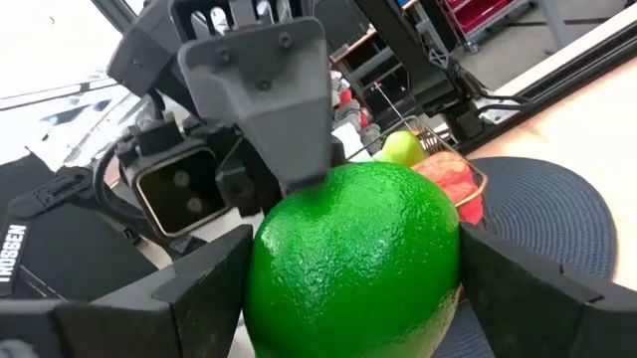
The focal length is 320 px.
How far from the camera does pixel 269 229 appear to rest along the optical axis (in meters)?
0.09

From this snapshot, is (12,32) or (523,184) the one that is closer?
(523,184)

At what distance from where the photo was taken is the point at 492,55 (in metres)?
3.11

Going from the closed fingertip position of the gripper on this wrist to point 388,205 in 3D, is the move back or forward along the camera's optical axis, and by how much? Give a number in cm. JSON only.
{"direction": "back", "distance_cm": 2.5}

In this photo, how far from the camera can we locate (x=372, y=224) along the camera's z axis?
81 mm

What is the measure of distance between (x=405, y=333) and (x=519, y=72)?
295.6 centimetres

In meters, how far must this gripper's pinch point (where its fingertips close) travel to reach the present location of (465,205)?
0.19

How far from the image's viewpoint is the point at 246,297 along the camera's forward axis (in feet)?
0.29

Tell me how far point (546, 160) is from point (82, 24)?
4.13m

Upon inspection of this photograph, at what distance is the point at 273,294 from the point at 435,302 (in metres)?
0.04

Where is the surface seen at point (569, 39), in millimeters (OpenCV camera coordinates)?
(1725, -976, 2191)

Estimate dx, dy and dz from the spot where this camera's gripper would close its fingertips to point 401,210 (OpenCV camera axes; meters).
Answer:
(0.011, -0.011, -0.025)

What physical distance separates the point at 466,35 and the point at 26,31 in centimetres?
426.8

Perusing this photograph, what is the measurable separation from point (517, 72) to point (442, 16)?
136.1 cm

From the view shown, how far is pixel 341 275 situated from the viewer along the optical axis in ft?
0.25

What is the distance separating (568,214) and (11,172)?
232.6 cm

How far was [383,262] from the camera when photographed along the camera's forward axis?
0.255ft

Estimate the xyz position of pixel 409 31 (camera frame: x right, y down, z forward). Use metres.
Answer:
(0.135, -0.224, 0.479)

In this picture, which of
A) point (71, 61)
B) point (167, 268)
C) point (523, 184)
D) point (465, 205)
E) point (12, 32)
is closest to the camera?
point (167, 268)

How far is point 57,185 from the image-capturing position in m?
0.57

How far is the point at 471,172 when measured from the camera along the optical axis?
287mm

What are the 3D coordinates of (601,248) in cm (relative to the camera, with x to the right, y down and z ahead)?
(25.1, 6.0, 28.2)

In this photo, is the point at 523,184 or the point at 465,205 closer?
the point at 465,205

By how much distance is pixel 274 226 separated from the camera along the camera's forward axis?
0.290 feet

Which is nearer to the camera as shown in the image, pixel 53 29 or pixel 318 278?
pixel 318 278

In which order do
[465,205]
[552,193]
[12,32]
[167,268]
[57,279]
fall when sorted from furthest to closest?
[12,32] > [57,279] > [552,193] > [465,205] > [167,268]

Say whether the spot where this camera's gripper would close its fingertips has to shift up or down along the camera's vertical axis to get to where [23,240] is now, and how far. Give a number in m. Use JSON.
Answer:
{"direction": "down", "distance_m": 0.083}
